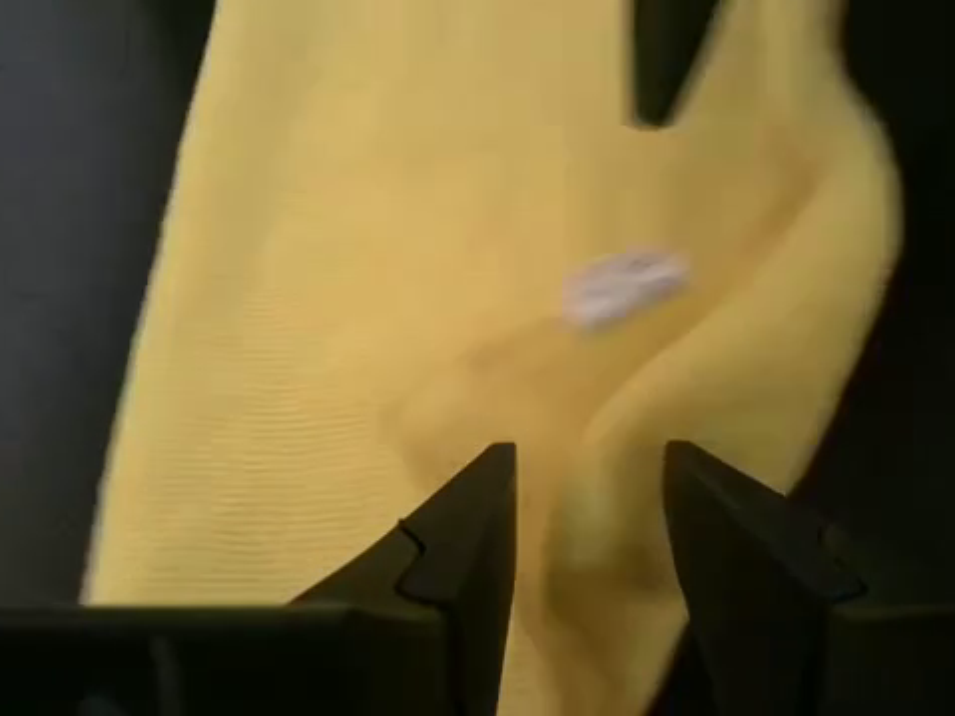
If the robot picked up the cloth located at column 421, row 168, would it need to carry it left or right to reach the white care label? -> right
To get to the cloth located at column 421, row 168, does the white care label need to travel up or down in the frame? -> up
